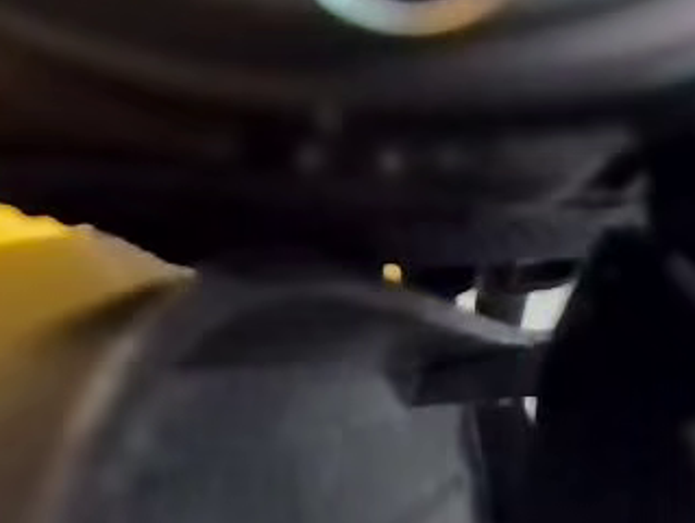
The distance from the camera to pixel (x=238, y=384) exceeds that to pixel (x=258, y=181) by 2 centimetres.
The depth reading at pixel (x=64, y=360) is 6 centimetres.
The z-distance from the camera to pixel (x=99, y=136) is 5 centimetres.
